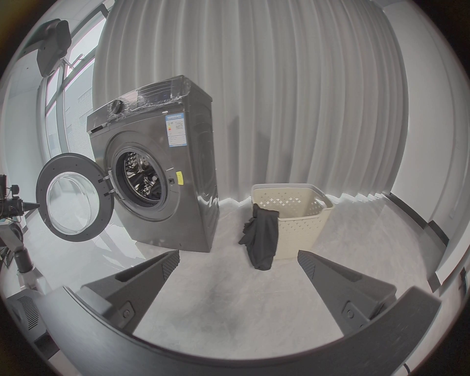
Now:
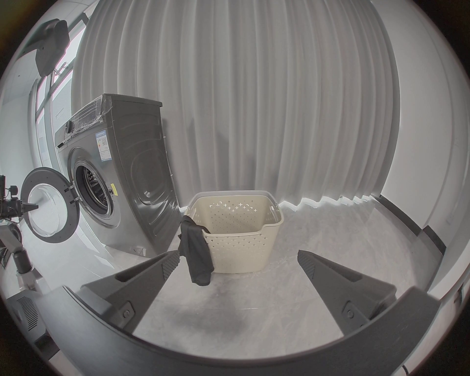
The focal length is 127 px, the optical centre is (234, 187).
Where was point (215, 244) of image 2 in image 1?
[281, 228]
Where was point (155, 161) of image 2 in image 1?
[209, 154]
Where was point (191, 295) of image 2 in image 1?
[248, 283]
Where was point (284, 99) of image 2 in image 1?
[317, 105]
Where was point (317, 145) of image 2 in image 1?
[341, 147]
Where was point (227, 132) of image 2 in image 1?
[268, 131]
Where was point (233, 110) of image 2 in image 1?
[276, 112]
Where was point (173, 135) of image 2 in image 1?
[215, 131]
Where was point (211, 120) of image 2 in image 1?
[252, 119]
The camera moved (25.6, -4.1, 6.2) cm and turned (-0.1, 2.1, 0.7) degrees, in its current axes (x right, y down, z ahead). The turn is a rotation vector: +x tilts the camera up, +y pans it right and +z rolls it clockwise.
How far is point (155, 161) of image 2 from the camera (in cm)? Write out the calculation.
Match in image 1: (209, 154)
Lens distortion: too large to triangulate
Depth ≈ 60.3 cm
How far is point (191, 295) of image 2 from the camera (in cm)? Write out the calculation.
Match in image 1: (248, 283)
Lens distortion: too large to triangulate
Depth ≈ 46.2 cm
